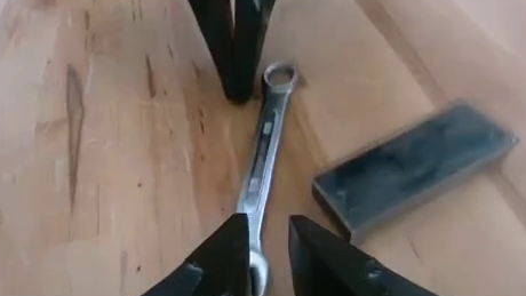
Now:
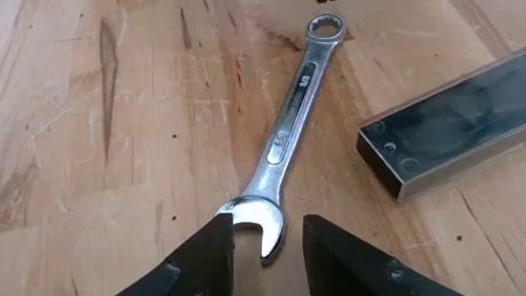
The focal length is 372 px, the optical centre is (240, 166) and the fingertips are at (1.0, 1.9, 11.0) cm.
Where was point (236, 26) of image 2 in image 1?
[199, 74]
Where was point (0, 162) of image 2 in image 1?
out of view
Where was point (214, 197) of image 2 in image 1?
[178, 246]
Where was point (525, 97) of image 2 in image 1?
[460, 146]
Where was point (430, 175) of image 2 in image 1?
[378, 221]
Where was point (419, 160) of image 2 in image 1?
[366, 208]
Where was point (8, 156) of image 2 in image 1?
out of view
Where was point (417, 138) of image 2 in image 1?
[365, 187]
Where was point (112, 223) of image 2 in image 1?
[77, 276]
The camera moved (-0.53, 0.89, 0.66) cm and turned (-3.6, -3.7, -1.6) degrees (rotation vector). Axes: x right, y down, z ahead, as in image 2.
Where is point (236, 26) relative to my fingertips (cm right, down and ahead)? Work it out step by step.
In image 1: (199, 74)
Lens distortion: small
With the camera's turn undone = (199, 74) rotated by (3.6, 3.7, 1.6) degrees = (226, 48)
Disparity in y = 48 − 26 = 22 px
Pixels from centre = 48 − 166 = -118 px
Depth = (focal length × move down − pixels from centre × move ahead) / disparity = (372 × 0.89 − (-118) × 0.66) / 22 = (331.08 − (-77.88)) / 22 = 408.96 / 22 = 18.6 cm
Right of the camera = (x − centre x) × depth / focal length = (236 − 240) × 18.6 / 372 = -0.2 cm
Down from the camera = (y − centre y) × depth / focal length = (26 − 166) × 18.6 / 372 = -7.0 cm
Offset = (right, down, depth) − fingertips = (-0.2, -7.0, 18.6) − (1.0, 1.9, 11.0) = (-1.2, -8.9, 7.6) cm
Would closing now pinch that exact spot? no
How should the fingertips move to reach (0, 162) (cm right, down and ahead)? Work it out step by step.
In image 1: out of view, so can't triangulate
Depth ≈ 15.7 cm
Right of the camera ≈ -10.3 cm
Down from the camera ≈ -0.2 cm
Offset = (right, down, depth) − fingertips = (-10.3, -0.2, 15.7) − (1.0, 1.9, 11.0) = (-11.3, -2.1, 4.7) cm
Would closing now pinch that exact spot? no
